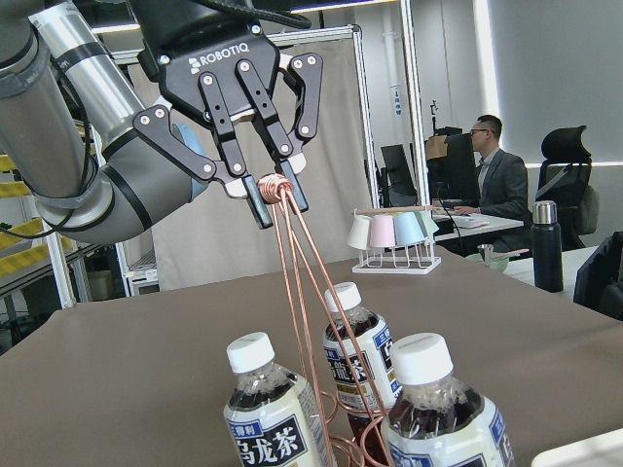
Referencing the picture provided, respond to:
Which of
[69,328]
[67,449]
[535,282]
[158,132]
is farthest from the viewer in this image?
[535,282]

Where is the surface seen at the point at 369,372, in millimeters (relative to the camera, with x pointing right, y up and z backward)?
(47, -116, -371)

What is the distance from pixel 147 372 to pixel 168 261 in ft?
4.077

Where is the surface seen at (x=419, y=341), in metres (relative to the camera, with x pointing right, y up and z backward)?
(0.058, -0.060, -0.246)

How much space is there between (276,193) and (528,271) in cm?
133.9

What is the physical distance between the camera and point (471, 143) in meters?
2.128

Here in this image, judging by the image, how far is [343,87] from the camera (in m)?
1.998

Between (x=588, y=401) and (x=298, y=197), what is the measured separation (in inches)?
18.83

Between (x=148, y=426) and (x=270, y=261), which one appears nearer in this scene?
(x=148, y=426)

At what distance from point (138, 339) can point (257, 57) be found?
0.872m

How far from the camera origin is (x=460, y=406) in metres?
0.237

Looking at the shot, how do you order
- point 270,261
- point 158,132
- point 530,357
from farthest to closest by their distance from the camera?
1. point 270,261
2. point 530,357
3. point 158,132

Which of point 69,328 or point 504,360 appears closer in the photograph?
point 504,360

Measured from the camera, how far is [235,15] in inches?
11.08

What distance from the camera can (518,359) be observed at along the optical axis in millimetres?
671

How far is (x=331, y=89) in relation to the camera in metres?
1.994

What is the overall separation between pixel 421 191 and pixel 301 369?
0.897 m

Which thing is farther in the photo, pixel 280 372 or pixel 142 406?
pixel 142 406

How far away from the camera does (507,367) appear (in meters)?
0.653

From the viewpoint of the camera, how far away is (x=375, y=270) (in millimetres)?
1277

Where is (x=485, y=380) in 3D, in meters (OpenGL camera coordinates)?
(0.240, -0.207, -0.626)

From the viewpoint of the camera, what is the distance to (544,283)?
4.004 feet

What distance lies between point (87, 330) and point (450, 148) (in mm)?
1805
